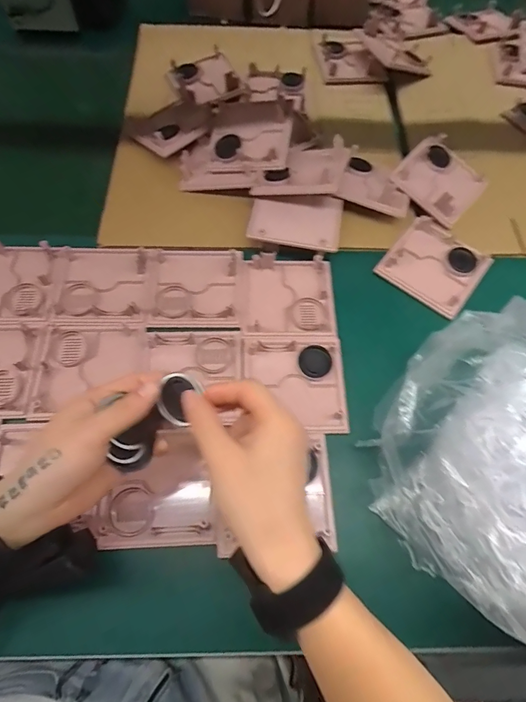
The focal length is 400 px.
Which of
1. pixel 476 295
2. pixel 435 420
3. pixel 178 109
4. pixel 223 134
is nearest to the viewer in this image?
pixel 435 420

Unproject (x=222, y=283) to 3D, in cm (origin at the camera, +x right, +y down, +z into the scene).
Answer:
(-4.9, -8.2, 48.4)

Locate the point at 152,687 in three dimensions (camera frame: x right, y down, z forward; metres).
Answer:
(-0.102, 0.312, 0.369)

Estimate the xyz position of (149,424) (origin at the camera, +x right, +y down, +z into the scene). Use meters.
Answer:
(-0.085, 0.055, 0.297)

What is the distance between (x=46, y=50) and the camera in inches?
25.95

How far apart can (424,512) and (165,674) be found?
0.971 ft

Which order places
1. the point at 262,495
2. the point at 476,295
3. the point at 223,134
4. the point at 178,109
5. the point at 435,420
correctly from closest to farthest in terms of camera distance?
the point at 262,495, the point at 435,420, the point at 476,295, the point at 223,134, the point at 178,109

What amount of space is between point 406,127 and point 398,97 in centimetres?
6.2

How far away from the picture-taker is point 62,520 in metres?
0.270

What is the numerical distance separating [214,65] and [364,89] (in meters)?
0.250

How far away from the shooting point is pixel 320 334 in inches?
17.75

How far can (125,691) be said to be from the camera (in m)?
0.363

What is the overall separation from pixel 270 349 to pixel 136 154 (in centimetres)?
34.3

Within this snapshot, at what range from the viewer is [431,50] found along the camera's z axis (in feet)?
2.259

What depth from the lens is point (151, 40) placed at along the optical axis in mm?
652

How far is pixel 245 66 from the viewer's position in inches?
27.24

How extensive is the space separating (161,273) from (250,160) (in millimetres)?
194

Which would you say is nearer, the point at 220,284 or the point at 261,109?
the point at 220,284

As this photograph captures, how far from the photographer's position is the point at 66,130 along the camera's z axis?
2.075 ft

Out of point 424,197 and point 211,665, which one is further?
point 424,197

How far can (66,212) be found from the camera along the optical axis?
827 millimetres

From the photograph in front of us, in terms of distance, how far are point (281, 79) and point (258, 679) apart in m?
0.827

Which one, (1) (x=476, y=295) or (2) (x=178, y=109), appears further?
(2) (x=178, y=109)
